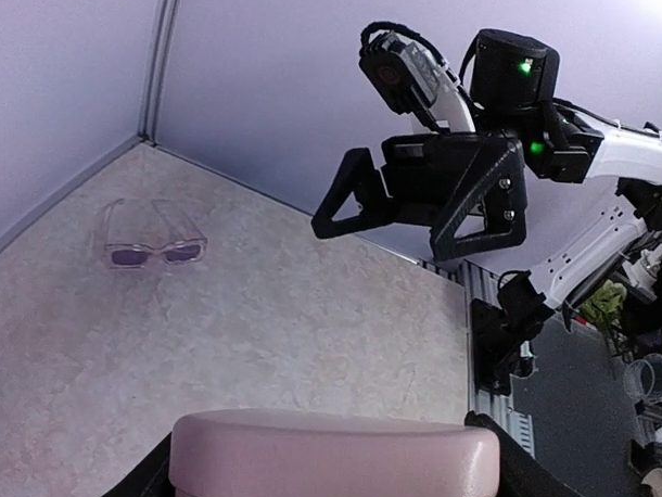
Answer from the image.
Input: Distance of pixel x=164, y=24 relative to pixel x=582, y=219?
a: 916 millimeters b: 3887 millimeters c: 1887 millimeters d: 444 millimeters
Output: a
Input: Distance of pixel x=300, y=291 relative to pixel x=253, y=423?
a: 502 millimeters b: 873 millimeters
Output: a
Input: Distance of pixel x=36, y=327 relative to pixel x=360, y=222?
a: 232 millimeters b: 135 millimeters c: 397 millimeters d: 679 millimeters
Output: c
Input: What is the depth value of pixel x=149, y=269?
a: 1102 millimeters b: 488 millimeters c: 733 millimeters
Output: b
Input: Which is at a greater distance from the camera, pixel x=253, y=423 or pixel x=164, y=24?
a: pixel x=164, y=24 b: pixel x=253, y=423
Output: a
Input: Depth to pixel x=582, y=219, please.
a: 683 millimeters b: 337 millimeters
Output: a
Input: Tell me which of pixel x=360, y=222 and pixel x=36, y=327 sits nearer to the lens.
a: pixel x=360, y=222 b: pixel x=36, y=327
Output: a
